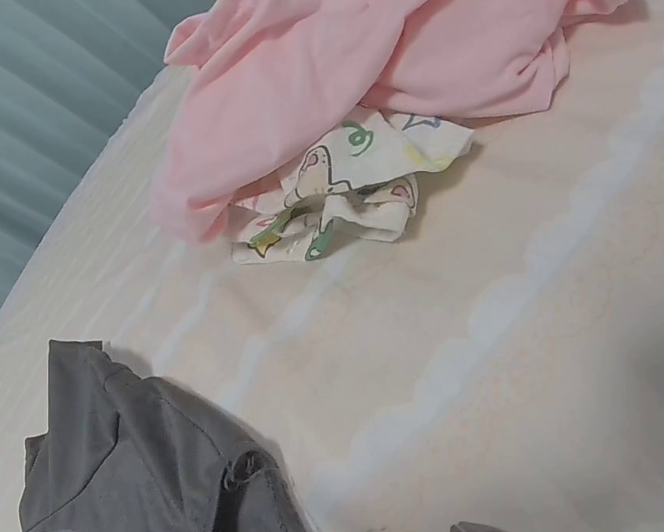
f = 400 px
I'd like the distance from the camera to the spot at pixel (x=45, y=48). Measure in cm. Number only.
101.4
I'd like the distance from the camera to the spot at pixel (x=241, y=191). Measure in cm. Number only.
19.5
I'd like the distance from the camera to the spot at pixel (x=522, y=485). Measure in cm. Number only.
9.8
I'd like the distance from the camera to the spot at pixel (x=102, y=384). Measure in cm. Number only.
22.2
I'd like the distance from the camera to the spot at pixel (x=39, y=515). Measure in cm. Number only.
21.3
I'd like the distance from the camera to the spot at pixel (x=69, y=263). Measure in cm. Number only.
55.4
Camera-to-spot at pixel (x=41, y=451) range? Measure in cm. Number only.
24.5
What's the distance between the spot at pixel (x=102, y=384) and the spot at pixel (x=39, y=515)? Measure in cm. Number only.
12.9
